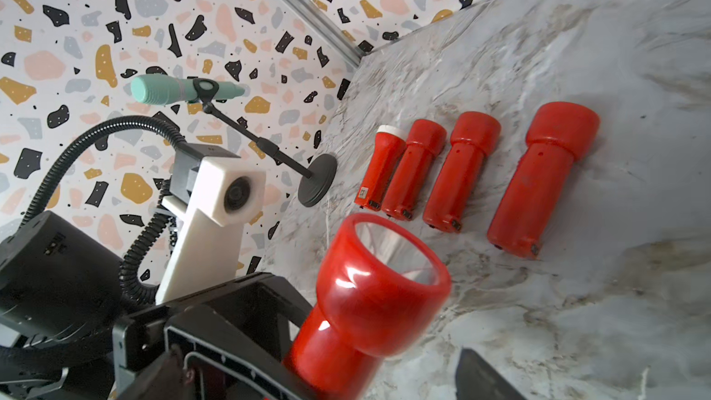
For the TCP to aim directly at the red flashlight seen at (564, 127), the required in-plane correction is 19.4 cm to the right and 2.1 cm up.
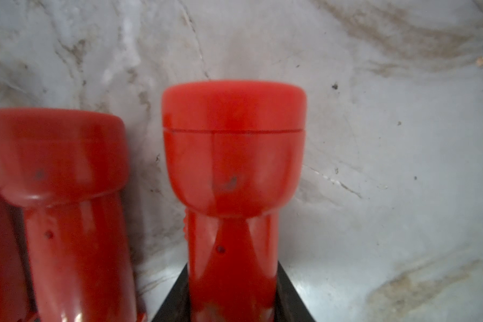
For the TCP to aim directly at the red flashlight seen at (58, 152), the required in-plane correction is 6.2 cm to the left and 6.3 cm up.
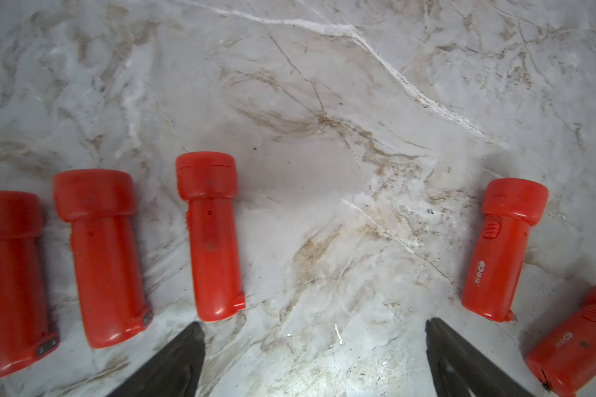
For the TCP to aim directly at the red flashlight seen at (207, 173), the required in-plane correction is 8.0 cm to the left and 3.1 cm up.
